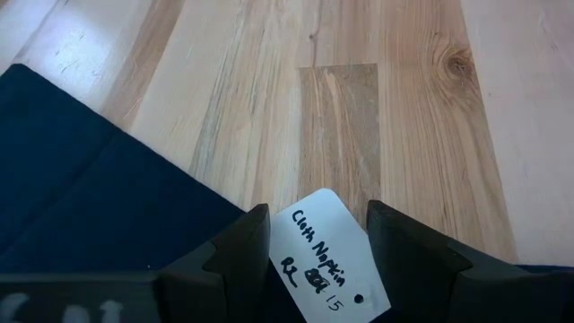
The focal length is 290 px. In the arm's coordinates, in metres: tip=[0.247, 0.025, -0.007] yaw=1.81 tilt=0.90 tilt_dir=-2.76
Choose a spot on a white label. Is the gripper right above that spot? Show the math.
White label: pixel (324, 256)
Where the gripper would land: (317, 217)
Gap right in the picture: about 0.003 m
Gap up in the picture: about -0.015 m
Picture right, in the arm's axes = (cos(yaw), sin(yaw)) = (cos(1.81), sin(1.81)) = (-0.237, 0.972)
Picture up, in the arm's axes = (-sin(yaw), cos(yaw)) = (-0.972, -0.237)
Move = gap right * picture right + gap up * picture up = 0.003 * (-0.237, 0.972) + (-0.015) * (-0.972, -0.237) = (0.014, 0.006) m
New position = tip + move = (0.247, 0.025) + (0.014, 0.006) = (0.261, 0.031) m
Distance to move = sqrt(0.014^2 + 0.006^2) = 0.015 m
Lined up (within 0.02 m)? 0.015 < 0.02, so yes
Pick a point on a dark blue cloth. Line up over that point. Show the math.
Dark blue cloth: pixel (81, 188)
Where the gripper would land: (317, 217)
Gap right in the picture: about -0.119 m
Gap up in the picture: about 0.025 m
Picture right, in the arm's axes = (cos(yaw), sin(yaw)) = (cos(1.81), sin(1.81)) = (-0.237, 0.972)
Picture up, in the arm's axes = (-sin(yaw), cos(yaw)) = (-0.972, -0.237)
Move = gap right * picture right + gap up * picture up = -0.119 * (-0.237, 0.972) + 0.025 * (-0.972, -0.237) = (0.004, -0.122) m
New position = tip + move = (0.247, 0.025) + (0.004, -0.122) = (0.251, -0.097) m
Distance to move = sqrt(0.004^2 + (-0.122)^2) = 0.122 m
Lined up to begin with (within 0.02 m)? 0.122 >= 0.02, so no
